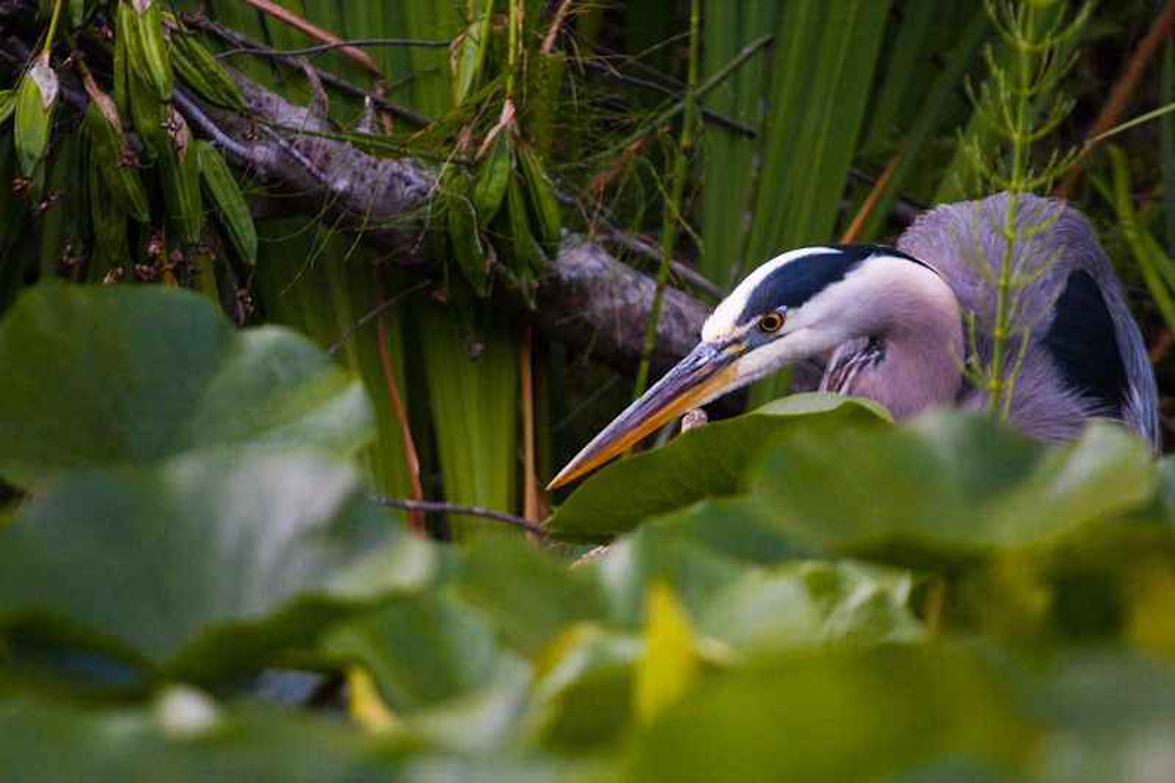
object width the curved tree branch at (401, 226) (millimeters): 53
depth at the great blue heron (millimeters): 988
